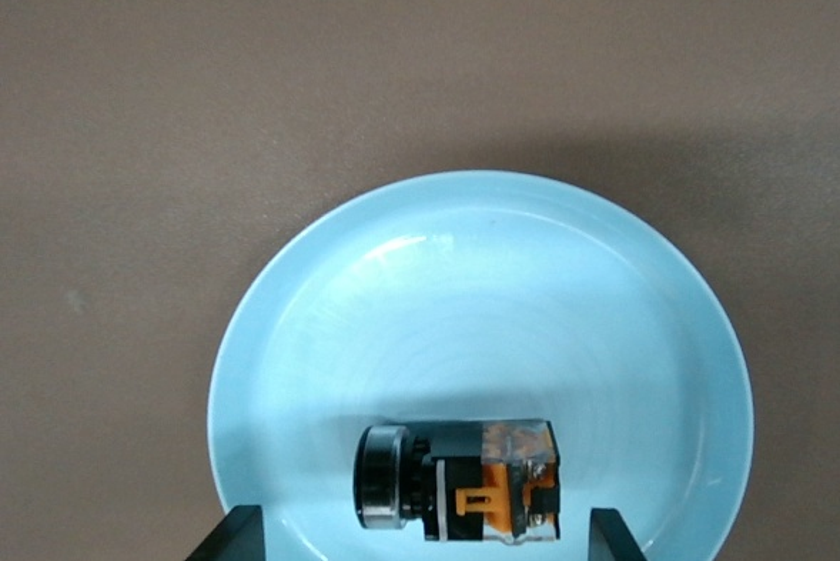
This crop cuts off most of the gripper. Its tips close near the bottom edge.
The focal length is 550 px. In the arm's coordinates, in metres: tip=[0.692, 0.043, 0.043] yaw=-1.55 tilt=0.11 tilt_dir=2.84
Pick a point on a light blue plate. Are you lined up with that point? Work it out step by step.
Light blue plate: at (451, 294)
Spot straight below the gripper: (429, 521)
Error right in the image ≈ 0.006 m
Error up in the image ≈ 0.067 m
Image right, in the arm's axes = (cos(yaw), sin(yaw)) = (cos(-1.55), sin(-1.55)) = (0.021, -1.000)
Image up, in the arm's axes = (-sin(yaw), cos(yaw)) = (1.000, 0.021)
Move = error right × image right + error up × image up = 0.006 × (0.021, -1.000) + 0.067 × (1.000, 0.021) = (0.067, -0.005) m
Goal = tip + move = (0.692, 0.043) + (0.067, -0.005) = (0.759, 0.038) m
Length of the move = √(0.067² + (-0.005)²) = 0.067 m
Lined up (within 0.02 m)? 0.067 ≥ 0.02, so no
